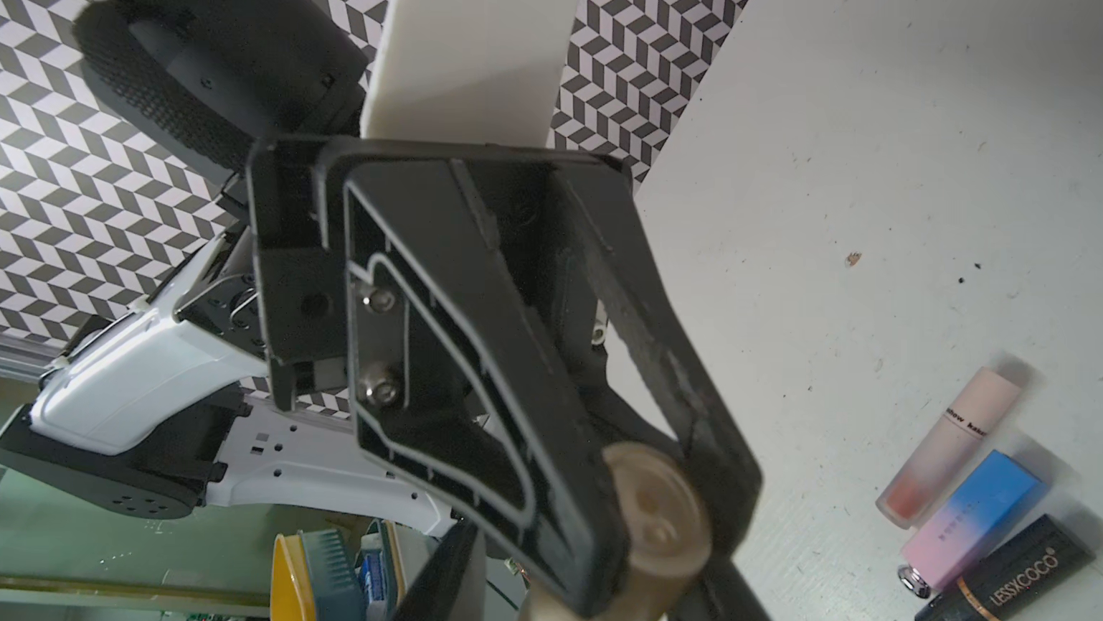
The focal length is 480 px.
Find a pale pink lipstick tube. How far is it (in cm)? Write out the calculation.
Location: (988, 395)
Opposite edges: (889, 519), (1002, 377)
Apparent size = √((1002 - 889)² + (519 - 377)²) = 181 px
True size ≈ 9.1 cm
Depth = focal length · true size / apparent size = 480 · 9.1 / 181 = 24.1 cm
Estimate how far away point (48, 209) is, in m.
0.521
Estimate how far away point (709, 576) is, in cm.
7.3
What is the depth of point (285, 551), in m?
0.687
